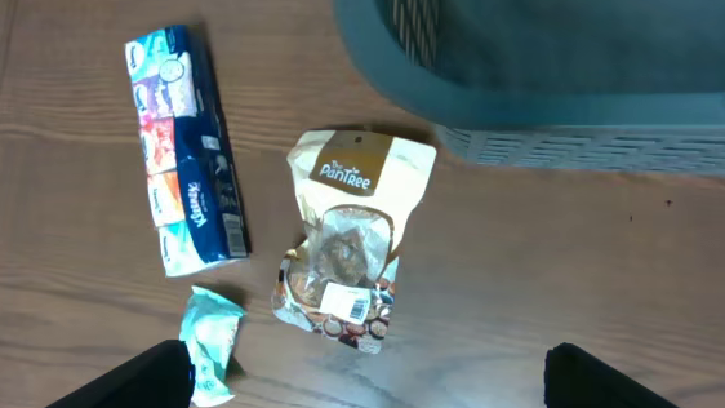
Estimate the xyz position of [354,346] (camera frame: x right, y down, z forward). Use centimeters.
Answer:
(-0.9, 14.7, 42.8)

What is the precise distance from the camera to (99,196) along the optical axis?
51.3 cm

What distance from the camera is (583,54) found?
1.423 ft

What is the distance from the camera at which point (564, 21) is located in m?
0.441

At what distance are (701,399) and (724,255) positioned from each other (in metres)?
0.138

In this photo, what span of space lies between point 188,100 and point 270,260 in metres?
0.191

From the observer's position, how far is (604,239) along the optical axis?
0.412 meters

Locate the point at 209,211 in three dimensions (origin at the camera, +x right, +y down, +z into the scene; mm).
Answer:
(-154, 7, 425)

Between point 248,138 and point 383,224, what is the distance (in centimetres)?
19.1

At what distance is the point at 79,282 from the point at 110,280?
0.042 m

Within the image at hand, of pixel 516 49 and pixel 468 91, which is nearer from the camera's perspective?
pixel 468 91

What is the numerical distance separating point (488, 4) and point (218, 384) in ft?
1.620

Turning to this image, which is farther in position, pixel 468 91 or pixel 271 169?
pixel 271 169

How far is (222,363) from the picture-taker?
0.438m

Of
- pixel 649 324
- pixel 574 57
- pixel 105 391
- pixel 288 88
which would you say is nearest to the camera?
pixel 105 391

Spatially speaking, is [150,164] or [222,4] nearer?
[150,164]

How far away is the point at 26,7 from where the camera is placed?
0.566 meters

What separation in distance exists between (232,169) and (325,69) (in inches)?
6.16

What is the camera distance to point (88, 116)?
1.736 feet

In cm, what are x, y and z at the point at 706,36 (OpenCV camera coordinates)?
(33.7, -16.4, 40.7)

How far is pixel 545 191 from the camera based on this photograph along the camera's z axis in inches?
16.79

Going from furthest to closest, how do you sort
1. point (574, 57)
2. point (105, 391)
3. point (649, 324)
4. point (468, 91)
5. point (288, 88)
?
point (288, 88) > point (574, 57) > point (649, 324) > point (468, 91) > point (105, 391)

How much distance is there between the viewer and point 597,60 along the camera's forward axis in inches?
16.93
